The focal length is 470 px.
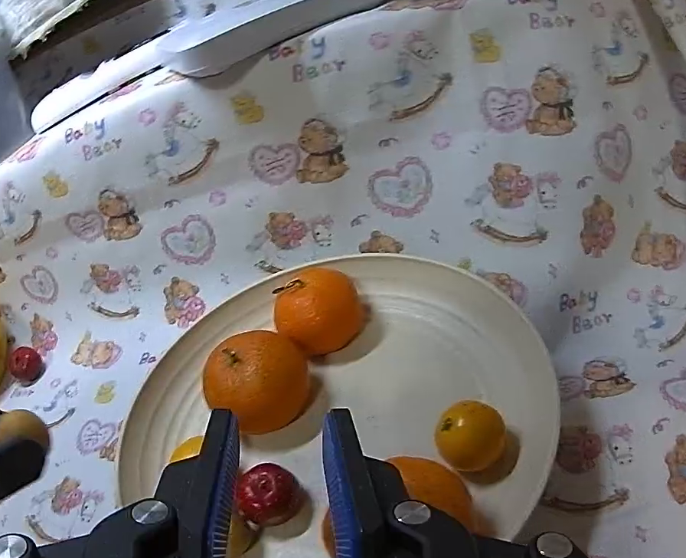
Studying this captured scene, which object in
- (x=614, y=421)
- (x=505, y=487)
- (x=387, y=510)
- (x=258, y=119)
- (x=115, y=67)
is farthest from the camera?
(x=115, y=67)

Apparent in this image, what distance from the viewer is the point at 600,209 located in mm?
233

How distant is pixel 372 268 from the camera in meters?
0.257

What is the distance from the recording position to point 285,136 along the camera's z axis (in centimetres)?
24.7

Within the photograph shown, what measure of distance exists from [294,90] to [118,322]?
19.9 cm

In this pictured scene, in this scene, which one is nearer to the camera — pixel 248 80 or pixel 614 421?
pixel 614 421

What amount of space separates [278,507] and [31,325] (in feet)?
0.906

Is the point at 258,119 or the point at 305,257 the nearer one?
the point at 258,119

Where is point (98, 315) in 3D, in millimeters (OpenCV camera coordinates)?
(-176, 25, 305)

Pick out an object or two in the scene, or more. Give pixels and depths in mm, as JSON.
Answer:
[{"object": "plate", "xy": [435, 336], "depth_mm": 226}, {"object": "red fruit", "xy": [270, 493], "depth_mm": 163}]

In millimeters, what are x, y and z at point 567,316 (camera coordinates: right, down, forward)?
(128, 20, 245)

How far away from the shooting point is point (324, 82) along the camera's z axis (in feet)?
0.756

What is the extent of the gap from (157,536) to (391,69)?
22.9cm

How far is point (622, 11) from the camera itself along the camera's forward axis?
0.669ft

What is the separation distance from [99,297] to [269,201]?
14.5cm

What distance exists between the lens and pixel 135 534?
0.066 m

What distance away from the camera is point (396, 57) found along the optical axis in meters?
0.224

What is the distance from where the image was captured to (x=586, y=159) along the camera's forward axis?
0.744 feet
